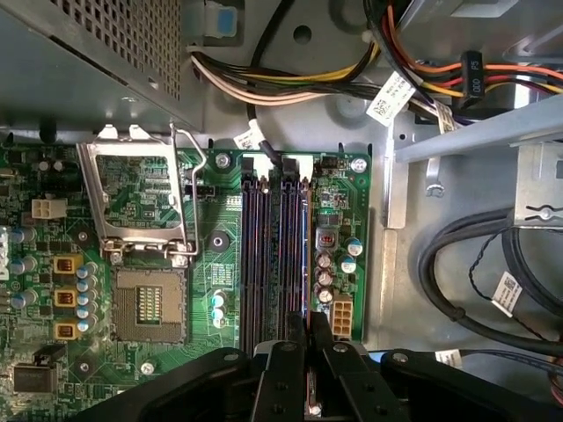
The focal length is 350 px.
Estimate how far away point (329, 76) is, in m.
0.179
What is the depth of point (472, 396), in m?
0.084
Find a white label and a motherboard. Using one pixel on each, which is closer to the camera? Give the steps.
White label: at (398, 91), depth ≈ 15.3 cm
Motherboard: at (98, 320), depth ≈ 19.3 cm
Comparison: 15.3 < 19.3
Answer: white label
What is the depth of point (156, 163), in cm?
18.5
